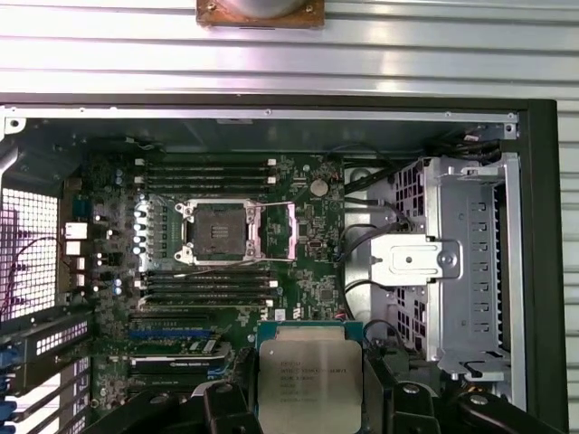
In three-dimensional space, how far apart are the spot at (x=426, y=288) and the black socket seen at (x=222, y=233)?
About 22.4 centimeters.
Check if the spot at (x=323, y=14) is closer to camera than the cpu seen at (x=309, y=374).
No.
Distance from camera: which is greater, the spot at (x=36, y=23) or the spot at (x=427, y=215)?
The spot at (x=36, y=23).
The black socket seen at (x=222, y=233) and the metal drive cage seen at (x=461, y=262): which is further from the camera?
The black socket.
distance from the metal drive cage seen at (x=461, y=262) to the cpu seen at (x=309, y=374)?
About 24.7 centimeters.
